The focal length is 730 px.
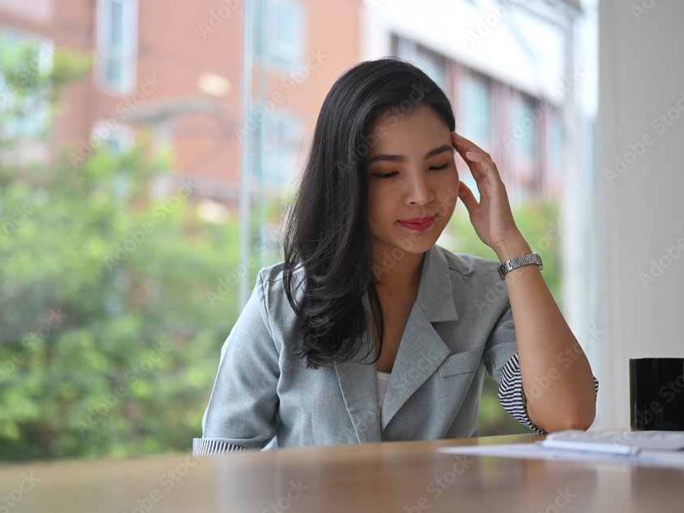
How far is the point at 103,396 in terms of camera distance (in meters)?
4.43

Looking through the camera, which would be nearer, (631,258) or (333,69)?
(631,258)

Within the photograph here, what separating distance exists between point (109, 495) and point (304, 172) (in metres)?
0.95

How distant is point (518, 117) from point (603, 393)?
9.45ft

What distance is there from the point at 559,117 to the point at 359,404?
3.51 meters

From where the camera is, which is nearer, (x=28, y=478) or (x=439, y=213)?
(x=28, y=478)

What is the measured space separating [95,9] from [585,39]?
2.98 m

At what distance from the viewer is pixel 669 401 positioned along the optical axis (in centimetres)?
107

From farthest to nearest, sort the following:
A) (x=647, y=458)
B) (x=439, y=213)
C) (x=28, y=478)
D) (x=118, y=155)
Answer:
(x=118, y=155) > (x=439, y=213) > (x=647, y=458) > (x=28, y=478)

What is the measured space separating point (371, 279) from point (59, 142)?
3.57m

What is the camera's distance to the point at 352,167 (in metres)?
1.27

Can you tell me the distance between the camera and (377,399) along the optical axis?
4.06 feet

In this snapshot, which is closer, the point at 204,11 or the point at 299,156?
the point at 299,156

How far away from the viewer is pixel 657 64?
3.96 meters

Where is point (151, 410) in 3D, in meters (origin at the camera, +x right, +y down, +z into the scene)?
(-1.23, 0.99, 4.70)

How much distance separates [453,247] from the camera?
5.34 m

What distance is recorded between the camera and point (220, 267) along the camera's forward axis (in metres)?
4.98

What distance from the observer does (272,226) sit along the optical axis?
455 cm

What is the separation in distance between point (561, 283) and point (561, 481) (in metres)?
3.94

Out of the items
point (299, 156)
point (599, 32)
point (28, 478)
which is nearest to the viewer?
point (28, 478)

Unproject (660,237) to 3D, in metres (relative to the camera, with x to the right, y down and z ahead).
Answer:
(1.70, -0.10, 3.95)

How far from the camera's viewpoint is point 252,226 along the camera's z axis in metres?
3.37

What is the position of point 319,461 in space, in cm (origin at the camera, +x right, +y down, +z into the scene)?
(-2, 20, 73)
